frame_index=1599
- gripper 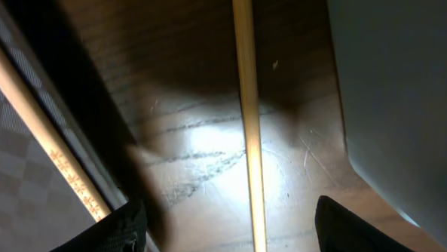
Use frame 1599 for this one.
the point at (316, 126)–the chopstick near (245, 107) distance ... 1.3 inches
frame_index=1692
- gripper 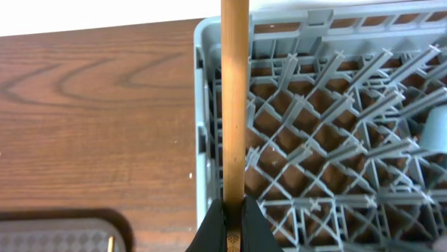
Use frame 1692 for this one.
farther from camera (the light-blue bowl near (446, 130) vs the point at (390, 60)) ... The point at (390, 60)
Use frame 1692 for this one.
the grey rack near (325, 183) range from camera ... 12.4 inches
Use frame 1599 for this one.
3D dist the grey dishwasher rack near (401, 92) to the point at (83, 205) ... 5.7 inches
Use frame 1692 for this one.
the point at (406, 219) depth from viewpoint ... 11.4 inches
